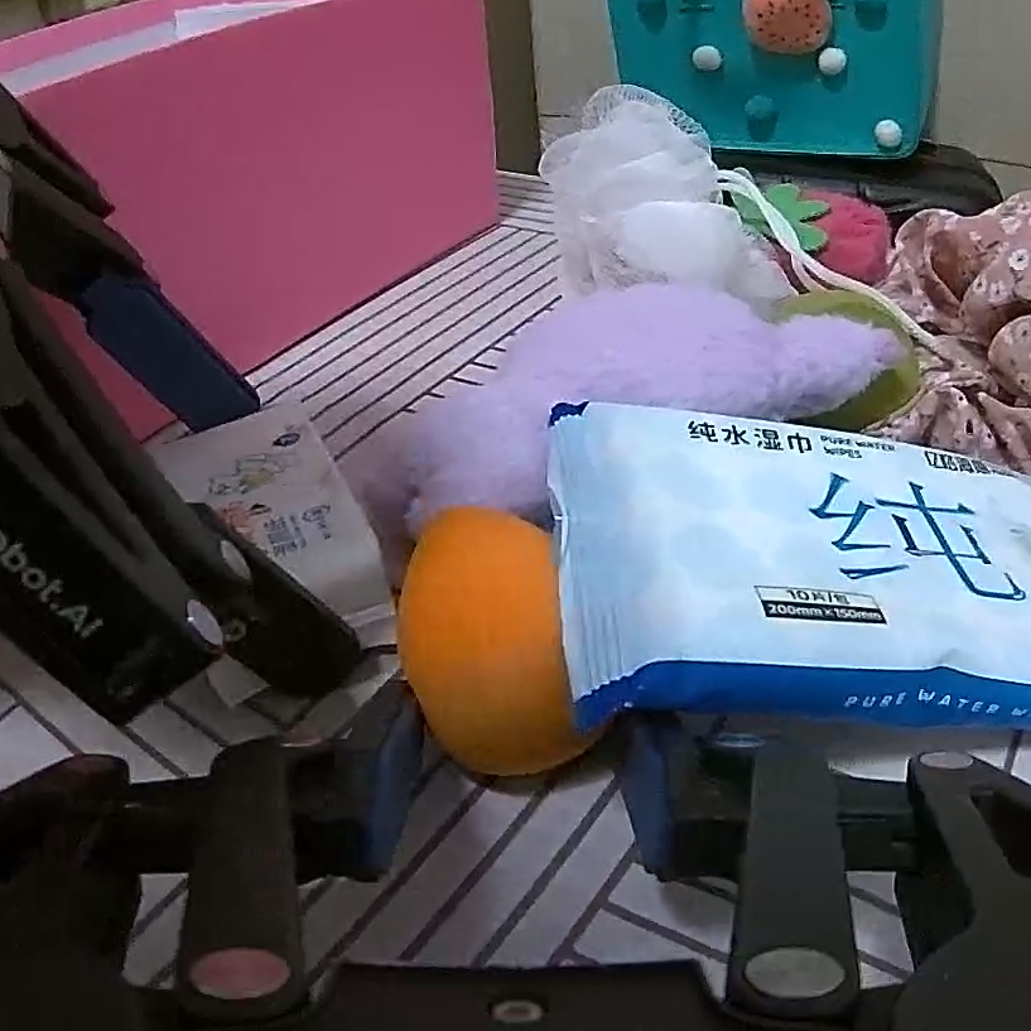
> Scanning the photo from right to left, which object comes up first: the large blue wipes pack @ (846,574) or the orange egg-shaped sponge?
the large blue wipes pack
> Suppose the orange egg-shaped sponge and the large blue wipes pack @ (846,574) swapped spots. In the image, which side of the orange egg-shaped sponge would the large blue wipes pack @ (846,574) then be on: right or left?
left
